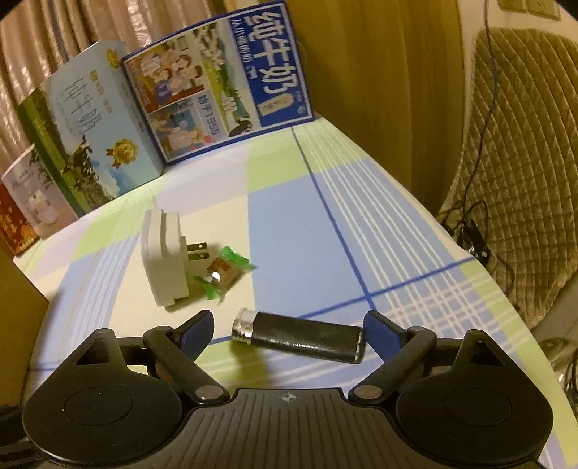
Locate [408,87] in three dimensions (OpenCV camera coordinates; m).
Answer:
(0.287, -0.391, 0.519)

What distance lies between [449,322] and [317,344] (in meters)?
0.086

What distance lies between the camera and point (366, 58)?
0.459 meters

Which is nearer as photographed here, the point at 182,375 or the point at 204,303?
the point at 182,375

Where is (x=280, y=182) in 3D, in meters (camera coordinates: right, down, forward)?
(-0.010, -0.079, 0.308)

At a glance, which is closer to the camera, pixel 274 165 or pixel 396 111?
pixel 274 165

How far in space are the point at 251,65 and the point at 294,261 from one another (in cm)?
34.2

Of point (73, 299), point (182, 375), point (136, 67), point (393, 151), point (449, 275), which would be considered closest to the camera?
point (182, 375)

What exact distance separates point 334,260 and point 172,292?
12.9 cm

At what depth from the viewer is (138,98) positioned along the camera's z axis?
35.6cm

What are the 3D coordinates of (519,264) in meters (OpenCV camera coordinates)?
(0.545, 0.036, 0.464)

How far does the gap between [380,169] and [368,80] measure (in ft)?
1.186

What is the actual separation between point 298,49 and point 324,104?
0.181 meters

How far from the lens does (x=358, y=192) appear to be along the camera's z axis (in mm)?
260

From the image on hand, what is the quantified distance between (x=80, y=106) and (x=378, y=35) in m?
0.596

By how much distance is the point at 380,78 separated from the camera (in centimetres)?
49.5

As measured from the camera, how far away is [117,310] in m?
0.220

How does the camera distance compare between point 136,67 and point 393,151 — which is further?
point 393,151

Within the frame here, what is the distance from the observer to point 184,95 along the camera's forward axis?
0.373m

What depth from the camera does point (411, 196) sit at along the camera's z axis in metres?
0.238

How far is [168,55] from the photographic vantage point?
0.318m

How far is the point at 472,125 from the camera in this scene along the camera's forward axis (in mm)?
492

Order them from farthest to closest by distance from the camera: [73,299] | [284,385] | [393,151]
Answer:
[393,151], [73,299], [284,385]
